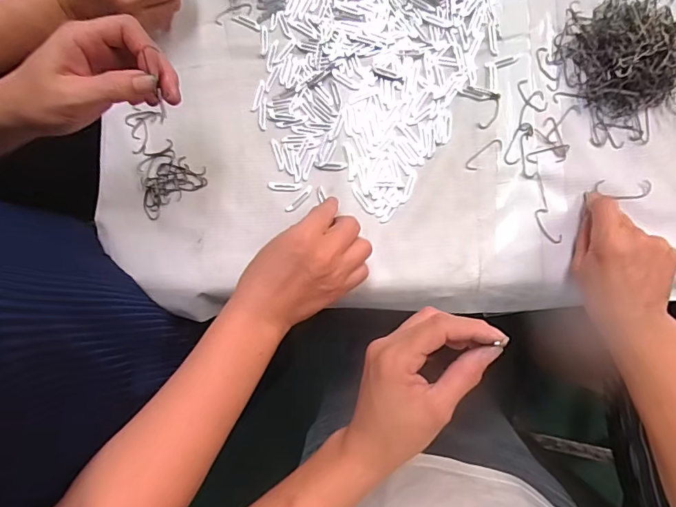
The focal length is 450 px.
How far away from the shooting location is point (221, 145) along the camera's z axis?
46.7cm

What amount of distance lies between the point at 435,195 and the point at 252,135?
19.7 centimetres

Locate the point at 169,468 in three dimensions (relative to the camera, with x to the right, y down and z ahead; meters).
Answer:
(-0.113, 0.144, 0.301)

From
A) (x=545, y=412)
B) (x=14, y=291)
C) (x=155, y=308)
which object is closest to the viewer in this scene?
(x=14, y=291)

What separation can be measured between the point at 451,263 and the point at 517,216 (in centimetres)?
7.7

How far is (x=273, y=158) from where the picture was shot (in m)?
0.46

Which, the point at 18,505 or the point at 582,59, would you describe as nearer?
the point at 18,505

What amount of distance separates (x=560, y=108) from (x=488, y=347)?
271 mm

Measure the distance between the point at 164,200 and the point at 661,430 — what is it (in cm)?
46.8

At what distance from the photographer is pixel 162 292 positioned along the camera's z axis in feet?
1.50

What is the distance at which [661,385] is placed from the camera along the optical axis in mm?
320

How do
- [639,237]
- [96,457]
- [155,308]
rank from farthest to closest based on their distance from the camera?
[155,308]
[639,237]
[96,457]

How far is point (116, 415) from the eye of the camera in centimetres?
37.1

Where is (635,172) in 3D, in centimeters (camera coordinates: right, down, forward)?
(27.8, -7.6, 41.9)

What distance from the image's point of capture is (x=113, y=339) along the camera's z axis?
362mm

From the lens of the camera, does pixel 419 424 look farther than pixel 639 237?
No

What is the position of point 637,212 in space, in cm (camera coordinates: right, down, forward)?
(28.0, -3.8, 41.9)

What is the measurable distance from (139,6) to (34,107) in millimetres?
176

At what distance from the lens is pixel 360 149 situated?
0.45 metres

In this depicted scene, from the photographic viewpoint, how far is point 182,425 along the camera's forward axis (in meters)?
0.31

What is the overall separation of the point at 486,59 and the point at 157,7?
33.0cm

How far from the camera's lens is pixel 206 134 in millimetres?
472

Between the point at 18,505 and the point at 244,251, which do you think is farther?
the point at 244,251
